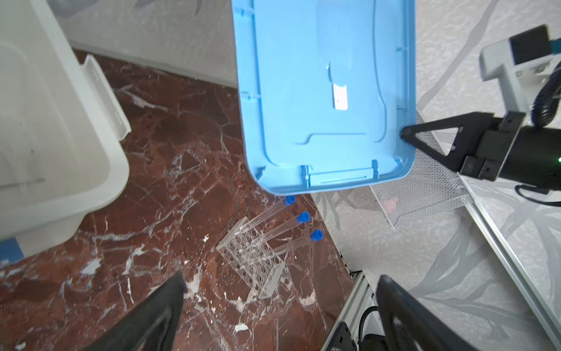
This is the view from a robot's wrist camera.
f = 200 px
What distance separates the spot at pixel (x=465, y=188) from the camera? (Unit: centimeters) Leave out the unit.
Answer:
46.8
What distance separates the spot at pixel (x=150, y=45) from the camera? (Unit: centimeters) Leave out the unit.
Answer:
46.1
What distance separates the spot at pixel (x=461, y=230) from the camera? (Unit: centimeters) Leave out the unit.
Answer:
51.4
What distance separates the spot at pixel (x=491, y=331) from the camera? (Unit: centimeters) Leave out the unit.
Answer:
50.5
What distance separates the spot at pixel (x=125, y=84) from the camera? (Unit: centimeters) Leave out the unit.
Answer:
39.6
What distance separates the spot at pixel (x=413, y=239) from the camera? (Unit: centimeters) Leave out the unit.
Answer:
58.5
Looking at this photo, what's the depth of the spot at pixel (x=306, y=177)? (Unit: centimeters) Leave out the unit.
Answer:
20.7
